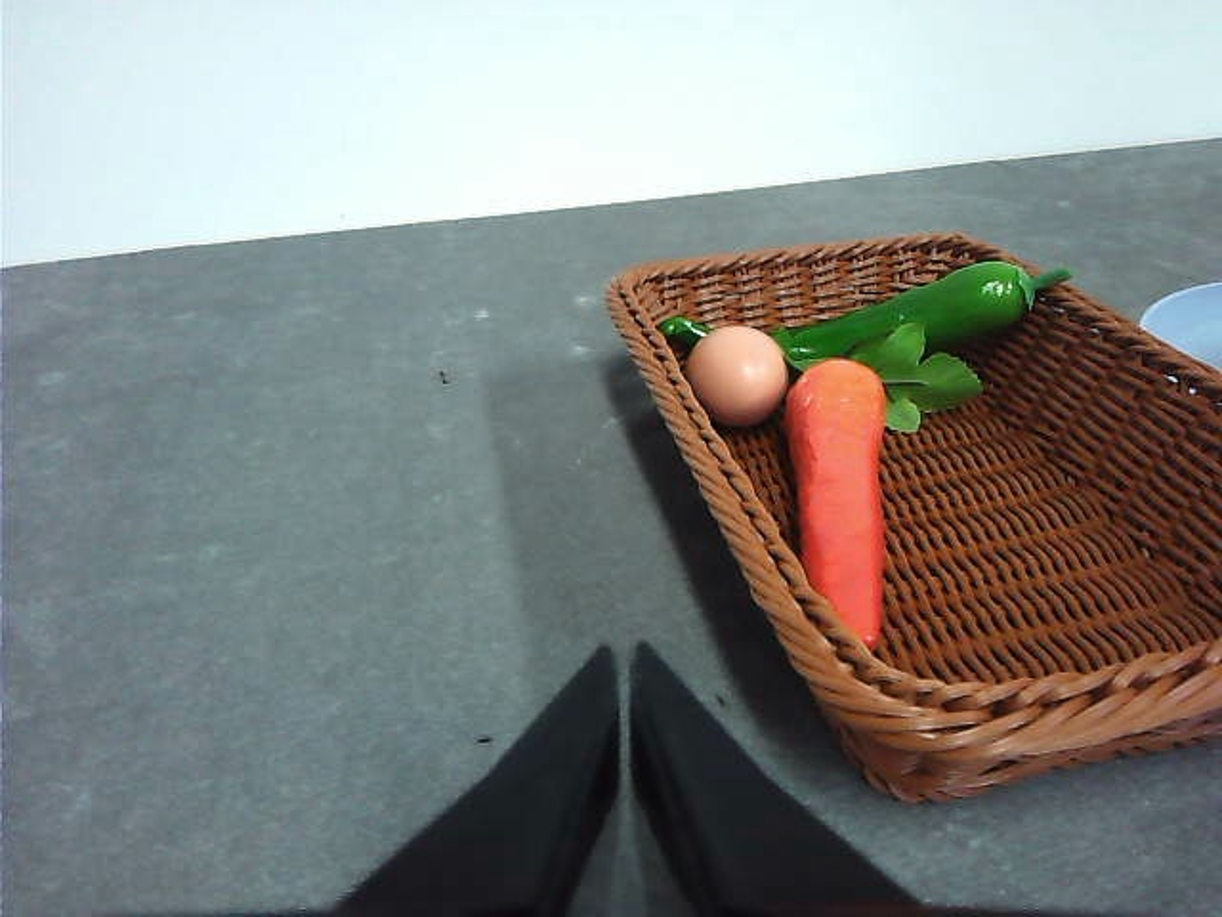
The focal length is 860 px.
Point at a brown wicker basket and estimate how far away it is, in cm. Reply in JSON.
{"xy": [1054, 621], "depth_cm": 28.4}
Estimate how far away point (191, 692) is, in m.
0.287
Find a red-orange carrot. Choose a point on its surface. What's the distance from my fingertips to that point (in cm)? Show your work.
Where the fingertips would meet: pixel (632, 668), depth: about 12.3 cm
Red-orange carrot: pixel (837, 400), depth: about 32.8 cm
Forward = object depth - fingertip depth = 32.8 - 12.3 = 20.5 cm
Right of the fingertips: about 7.9 cm
Down from the fingertips: about -5.2 cm
Straight-line distance = sqrt(forward^2 + right^2 + down^2) = sqrt(20.5^2 + 7.9^2 + (-5.2)^2) = 22.6 cm
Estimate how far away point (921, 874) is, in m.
0.225
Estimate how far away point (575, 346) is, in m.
0.500
